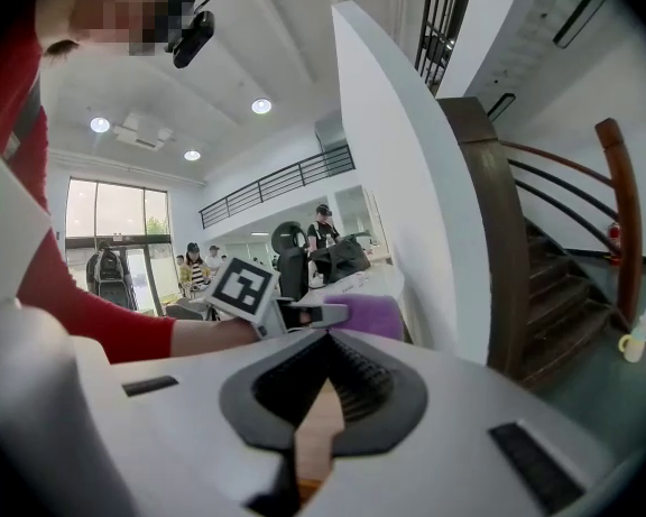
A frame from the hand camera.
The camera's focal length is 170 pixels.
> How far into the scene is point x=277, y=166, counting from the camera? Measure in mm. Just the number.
4204
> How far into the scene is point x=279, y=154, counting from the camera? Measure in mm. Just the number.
4156
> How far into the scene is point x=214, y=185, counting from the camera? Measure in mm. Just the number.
4745
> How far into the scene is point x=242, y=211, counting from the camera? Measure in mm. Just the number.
4555
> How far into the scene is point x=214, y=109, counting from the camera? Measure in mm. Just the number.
2920
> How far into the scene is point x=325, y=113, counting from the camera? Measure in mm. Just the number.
3875
